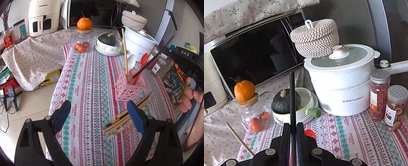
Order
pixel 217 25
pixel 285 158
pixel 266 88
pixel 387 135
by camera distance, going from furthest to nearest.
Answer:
1. pixel 266 88
2. pixel 217 25
3. pixel 387 135
4. pixel 285 158

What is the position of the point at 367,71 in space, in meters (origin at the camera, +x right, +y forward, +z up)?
(0.167, 0.314, 0.033)

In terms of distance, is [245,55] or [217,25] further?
[245,55]

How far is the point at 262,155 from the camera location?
2.60 inches

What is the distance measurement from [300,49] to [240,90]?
0.808 ft

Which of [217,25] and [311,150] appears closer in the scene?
[311,150]

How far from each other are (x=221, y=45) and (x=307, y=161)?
1.720ft

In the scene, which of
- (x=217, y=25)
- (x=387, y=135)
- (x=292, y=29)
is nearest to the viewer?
(x=387, y=135)

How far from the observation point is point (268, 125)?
1.502 feet

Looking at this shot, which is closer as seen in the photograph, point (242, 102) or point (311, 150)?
point (311, 150)

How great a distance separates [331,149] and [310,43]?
31.4 cm

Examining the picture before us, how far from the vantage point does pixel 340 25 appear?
61.0cm

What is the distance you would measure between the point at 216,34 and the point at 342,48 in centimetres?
44.4

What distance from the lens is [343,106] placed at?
0.362 m

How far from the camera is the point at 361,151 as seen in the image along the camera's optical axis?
0.269 m

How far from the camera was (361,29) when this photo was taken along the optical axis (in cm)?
50.7

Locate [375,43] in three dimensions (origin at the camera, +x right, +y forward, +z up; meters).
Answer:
(0.306, 0.479, 0.175)

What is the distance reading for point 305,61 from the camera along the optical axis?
0.433m

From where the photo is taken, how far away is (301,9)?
22.09 inches

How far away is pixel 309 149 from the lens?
0.245 ft

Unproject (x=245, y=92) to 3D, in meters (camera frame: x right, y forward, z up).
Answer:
(-0.205, 0.403, -0.031)

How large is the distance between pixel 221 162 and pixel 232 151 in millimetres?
99

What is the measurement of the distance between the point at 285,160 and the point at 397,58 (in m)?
0.615
